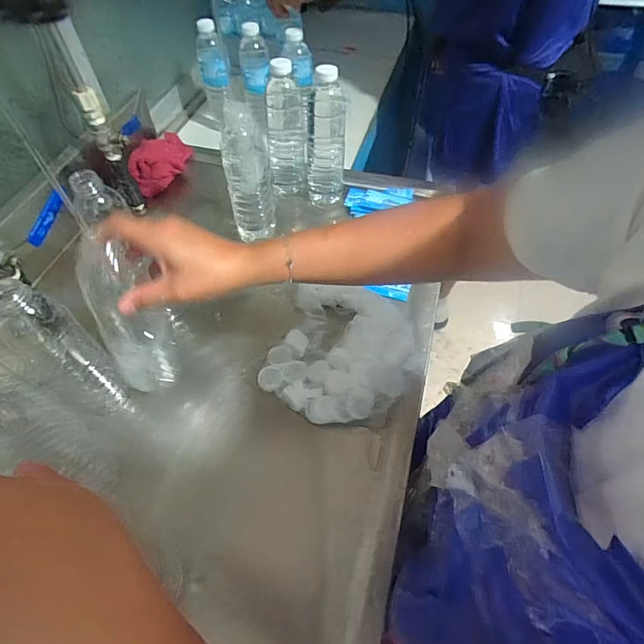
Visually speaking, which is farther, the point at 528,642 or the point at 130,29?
the point at 130,29

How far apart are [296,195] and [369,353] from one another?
35.9cm

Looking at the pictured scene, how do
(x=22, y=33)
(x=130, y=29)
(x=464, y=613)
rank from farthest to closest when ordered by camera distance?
(x=130, y=29) > (x=22, y=33) > (x=464, y=613)

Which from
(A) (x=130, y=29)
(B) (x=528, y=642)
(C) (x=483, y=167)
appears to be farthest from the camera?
(C) (x=483, y=167)

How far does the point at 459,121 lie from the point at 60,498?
92.9 centimetres

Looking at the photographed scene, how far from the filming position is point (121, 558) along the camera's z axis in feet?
0.640

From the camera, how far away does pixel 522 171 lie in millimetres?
983

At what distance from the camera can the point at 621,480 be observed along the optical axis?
0.181 metres

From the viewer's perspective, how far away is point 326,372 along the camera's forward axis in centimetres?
51.0

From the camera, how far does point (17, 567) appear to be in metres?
0.177

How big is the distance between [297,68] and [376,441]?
68.3cm

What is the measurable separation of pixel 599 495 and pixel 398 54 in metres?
1.340

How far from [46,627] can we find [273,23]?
42.98 inches

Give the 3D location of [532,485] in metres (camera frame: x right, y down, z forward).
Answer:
(0.095, 0.074, 0.185)

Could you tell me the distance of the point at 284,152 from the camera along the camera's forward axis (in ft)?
2.248

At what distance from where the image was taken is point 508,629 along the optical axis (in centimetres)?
19.4

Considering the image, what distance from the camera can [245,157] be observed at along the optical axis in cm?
55.3

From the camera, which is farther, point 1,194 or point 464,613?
point 1,194

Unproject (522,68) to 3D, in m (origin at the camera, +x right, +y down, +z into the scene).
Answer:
(0.374, -0.473, 0.760)

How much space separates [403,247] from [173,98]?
0.799 metres

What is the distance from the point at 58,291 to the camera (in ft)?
2.184

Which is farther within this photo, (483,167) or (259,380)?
(483,167)

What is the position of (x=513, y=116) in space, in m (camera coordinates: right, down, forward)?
(0.402, -0.430, 0.854)
